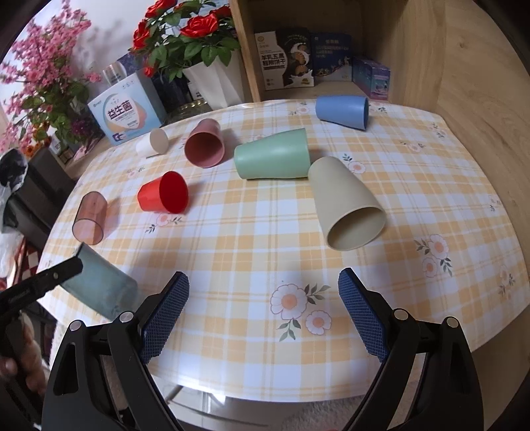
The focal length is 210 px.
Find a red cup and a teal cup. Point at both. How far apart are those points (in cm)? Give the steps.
Red cup: pixel (166, 193), depth ≈ 27.5 cm
Teal cup: pixel (280, 154), depth ≈ 26.1 cm
Offset across the image ≈ 17.1 cm
Depth offset = 27.5 - 26.1 = 1.4 cm
Distance = sqrt(offset across the image^2 + depth offset^2) = sqrt(17.1^2 + 1.4^2) = 17.2 cm
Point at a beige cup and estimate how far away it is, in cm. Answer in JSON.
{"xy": [344, 225], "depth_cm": 23.3}
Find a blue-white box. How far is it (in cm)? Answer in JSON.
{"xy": [128, 109], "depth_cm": 53.0}
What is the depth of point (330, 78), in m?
0.61
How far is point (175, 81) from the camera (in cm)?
58.5
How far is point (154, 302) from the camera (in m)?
0.08
